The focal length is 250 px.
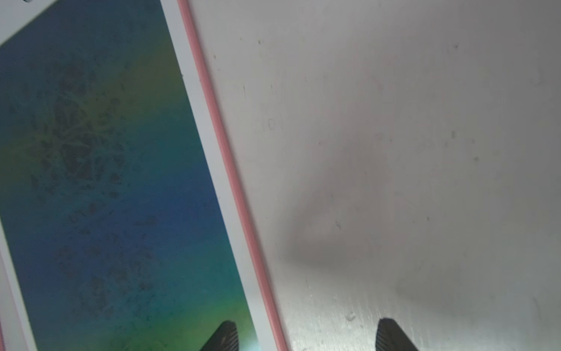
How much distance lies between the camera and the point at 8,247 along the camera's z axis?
173mm

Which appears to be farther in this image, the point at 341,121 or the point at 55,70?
the point at 55,70

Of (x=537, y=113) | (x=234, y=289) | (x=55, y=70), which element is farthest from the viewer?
(x=55, y=70)

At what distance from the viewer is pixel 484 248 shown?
0.329ft

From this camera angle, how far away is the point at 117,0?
147 mm

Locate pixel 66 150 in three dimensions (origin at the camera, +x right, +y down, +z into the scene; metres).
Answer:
(-0.133, -0.014, 0.157)

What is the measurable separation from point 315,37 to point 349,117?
3.9 centimetres

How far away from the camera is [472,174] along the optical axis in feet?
0.33

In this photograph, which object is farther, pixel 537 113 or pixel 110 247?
pixel 110 247

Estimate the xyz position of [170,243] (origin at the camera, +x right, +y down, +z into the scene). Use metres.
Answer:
(-0.061, 0.035, 0.138)

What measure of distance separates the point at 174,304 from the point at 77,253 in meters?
0.07

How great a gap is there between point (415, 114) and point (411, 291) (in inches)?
2.82

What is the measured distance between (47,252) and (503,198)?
9.97 inches

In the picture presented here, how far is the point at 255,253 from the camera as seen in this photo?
126 millimetres

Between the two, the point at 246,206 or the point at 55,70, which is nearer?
the point at 246,206

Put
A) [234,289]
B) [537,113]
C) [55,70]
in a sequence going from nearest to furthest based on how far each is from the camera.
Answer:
[537,113] < [234,289] < [55,70]

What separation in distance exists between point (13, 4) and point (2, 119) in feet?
0.23

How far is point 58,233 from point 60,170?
38 mm

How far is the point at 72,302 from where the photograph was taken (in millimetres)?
158

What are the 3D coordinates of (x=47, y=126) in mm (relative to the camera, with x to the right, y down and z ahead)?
(-147, -29, 161)

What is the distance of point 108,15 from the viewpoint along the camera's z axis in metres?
0.15

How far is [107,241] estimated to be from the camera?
15.0 centimetres

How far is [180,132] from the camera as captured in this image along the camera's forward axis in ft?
0.45
